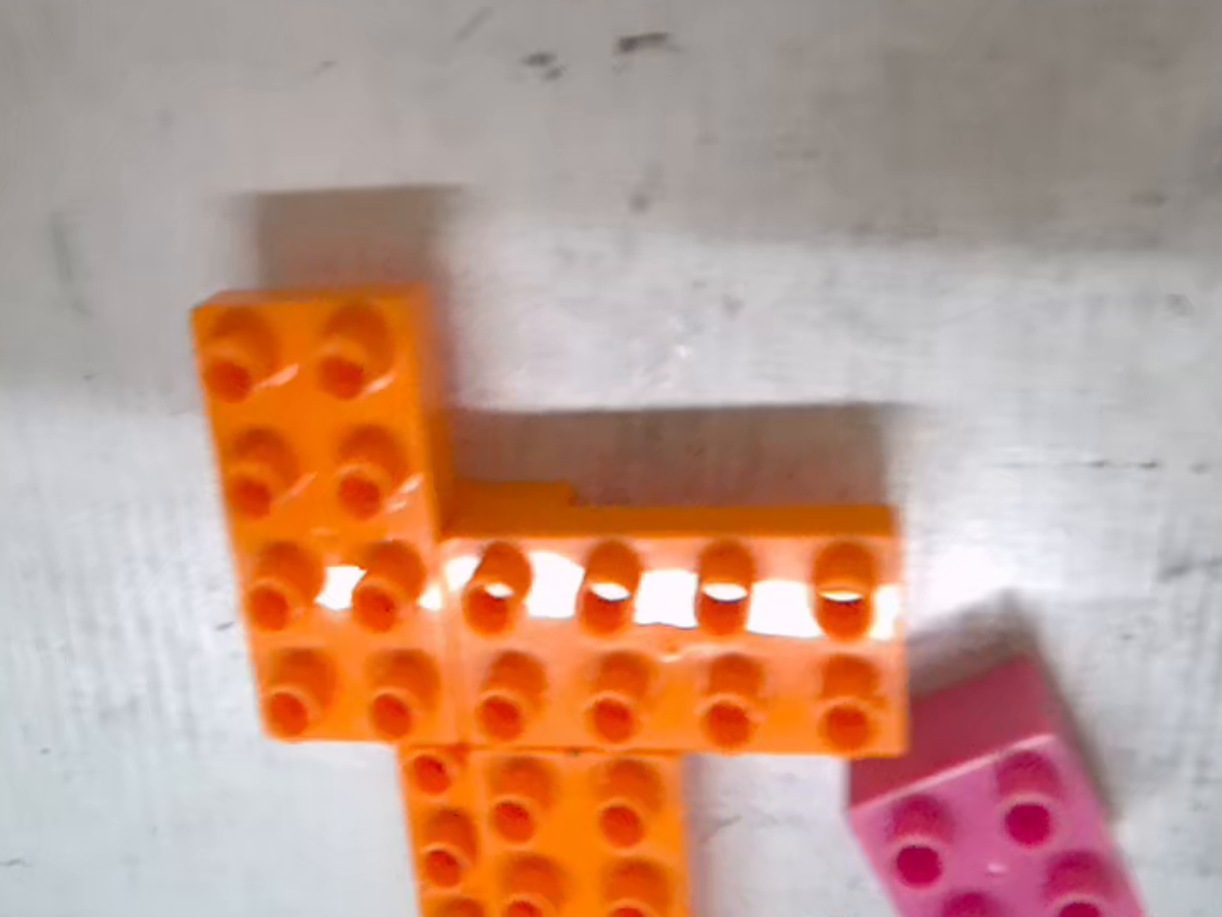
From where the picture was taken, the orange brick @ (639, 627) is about 0.156 m away.
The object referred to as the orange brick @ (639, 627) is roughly 0.061 m long.
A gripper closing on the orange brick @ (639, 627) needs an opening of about 0.032 m.
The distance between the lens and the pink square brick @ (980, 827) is 0.161 m.
